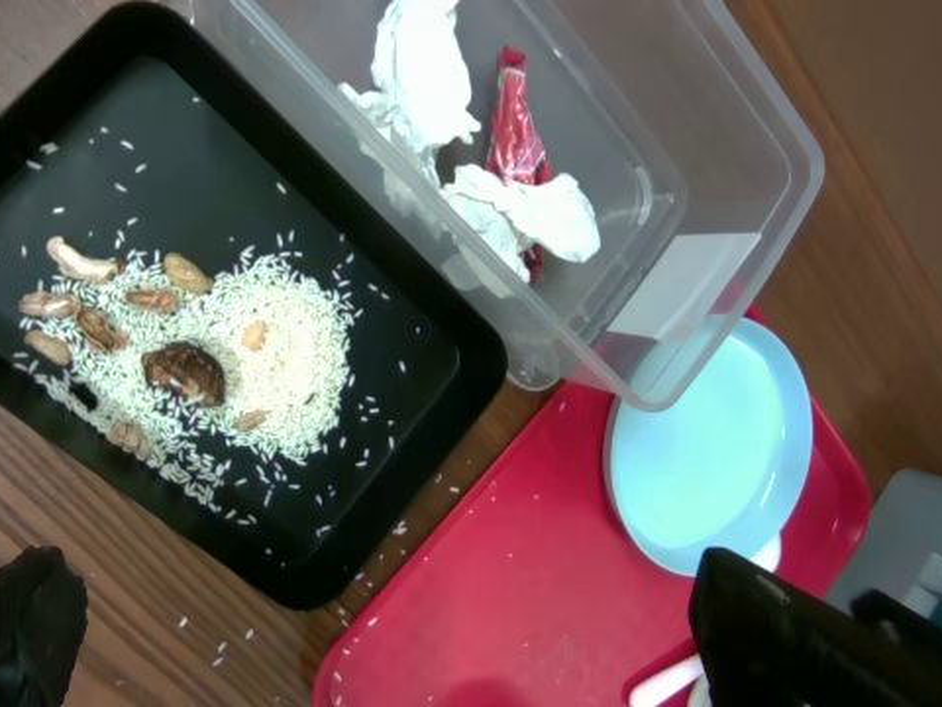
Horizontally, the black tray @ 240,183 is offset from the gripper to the left.
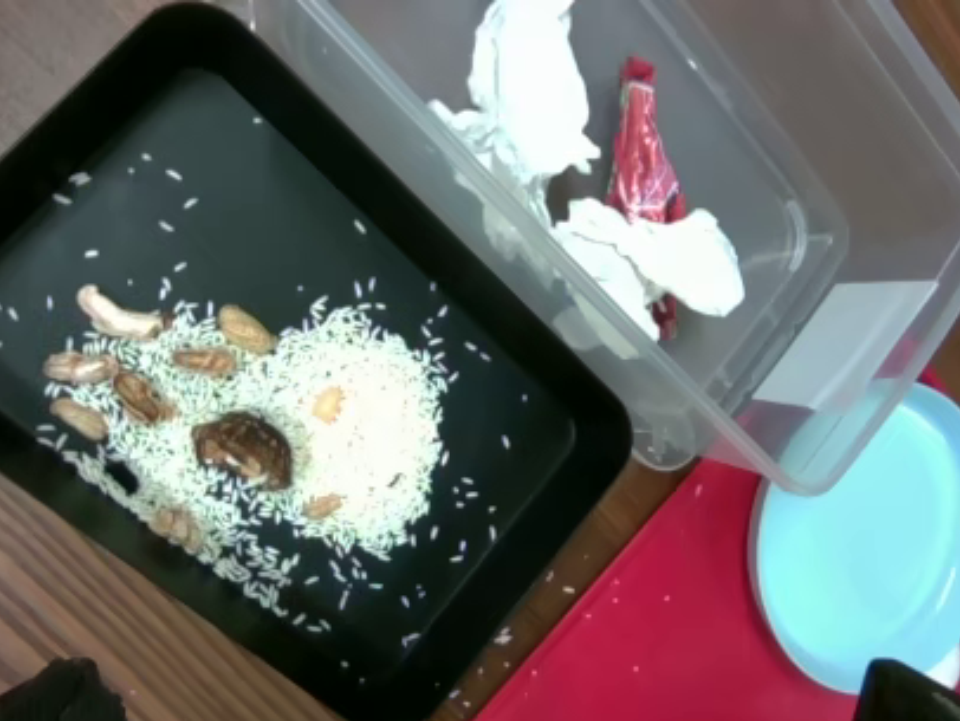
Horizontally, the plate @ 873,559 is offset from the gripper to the right.
